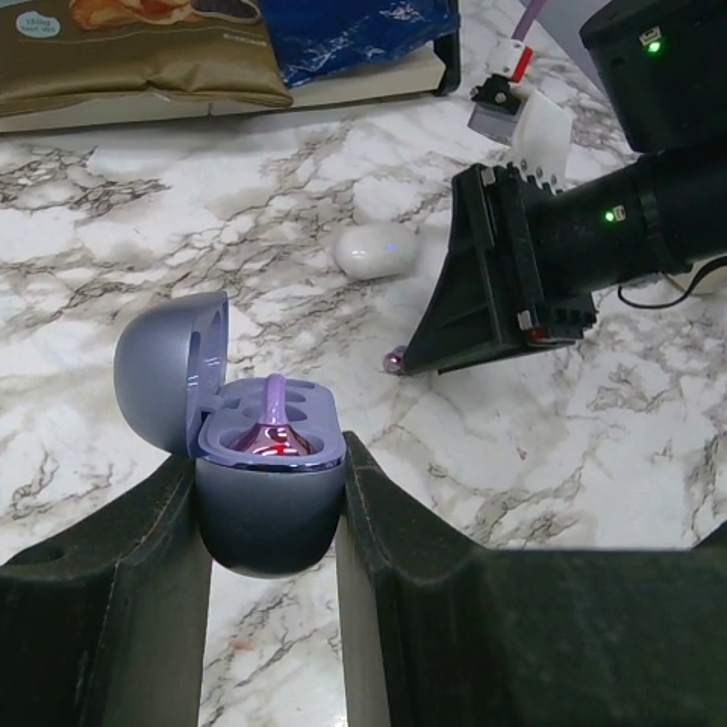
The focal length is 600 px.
Is the small white oval pebble small enough across to fit a 7 cm opening?
yes
Camera-to-purple earbud at pixel 273,438 range? A rough figure will do.
12 cm
Identify whichever of the charging case and the small white oval pebble lies farther from the camera.
the small white oval pebble
